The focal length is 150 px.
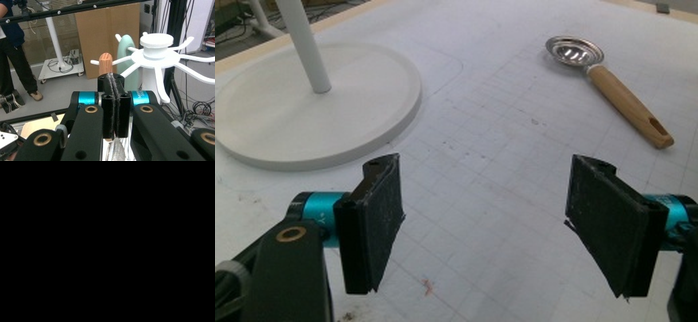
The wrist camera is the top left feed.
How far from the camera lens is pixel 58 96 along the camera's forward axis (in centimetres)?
174.4

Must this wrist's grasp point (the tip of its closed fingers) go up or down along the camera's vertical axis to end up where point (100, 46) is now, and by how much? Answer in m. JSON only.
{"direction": "up", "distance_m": 0.433}

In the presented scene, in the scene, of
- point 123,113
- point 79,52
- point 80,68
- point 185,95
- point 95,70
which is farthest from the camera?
point 79,52

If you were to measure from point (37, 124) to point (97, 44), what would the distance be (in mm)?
1328

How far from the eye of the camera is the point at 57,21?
7.096ft

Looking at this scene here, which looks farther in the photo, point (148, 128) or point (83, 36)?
point (83, 36)

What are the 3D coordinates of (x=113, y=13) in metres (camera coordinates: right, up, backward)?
(0.067, 0.740, -1.620)

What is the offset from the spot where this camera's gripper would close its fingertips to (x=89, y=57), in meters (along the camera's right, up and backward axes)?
(-0.239, 0.303, -1.744)

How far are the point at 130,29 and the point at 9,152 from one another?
1.705m

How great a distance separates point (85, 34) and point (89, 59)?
33.4 centimetres

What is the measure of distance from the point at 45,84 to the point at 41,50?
0.764 metres

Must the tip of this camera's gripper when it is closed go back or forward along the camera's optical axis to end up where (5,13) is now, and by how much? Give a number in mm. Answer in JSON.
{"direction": "forward", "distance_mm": 1029}

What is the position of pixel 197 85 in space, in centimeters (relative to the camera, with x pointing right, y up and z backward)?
(101.6, -5.7, -173.8)

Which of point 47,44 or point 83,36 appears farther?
point 47,44

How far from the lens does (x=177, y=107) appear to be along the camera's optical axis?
137.2 cm

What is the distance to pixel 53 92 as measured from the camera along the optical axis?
182.0cm

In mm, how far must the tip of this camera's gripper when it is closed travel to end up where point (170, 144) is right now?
67

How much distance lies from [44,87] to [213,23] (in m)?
2.693

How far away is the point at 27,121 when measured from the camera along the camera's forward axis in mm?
1444

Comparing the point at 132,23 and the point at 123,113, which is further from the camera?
the point at 132,23

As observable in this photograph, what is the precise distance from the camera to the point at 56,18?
2131 millimetres

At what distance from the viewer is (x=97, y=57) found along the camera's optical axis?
187.7 cm

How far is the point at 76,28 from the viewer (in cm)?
228.4

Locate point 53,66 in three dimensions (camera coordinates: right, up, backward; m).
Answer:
(-0.861, 0.219, -2.253)

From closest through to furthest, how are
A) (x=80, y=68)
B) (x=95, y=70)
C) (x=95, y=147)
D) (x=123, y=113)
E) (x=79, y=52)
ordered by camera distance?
(x=95, y=147)
(x=123, y=113)
(x=95, y=70)
(x=80, y=68)
(x=79, y=52)

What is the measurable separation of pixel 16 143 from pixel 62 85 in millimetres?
1644

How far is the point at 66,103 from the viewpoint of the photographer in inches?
64.44
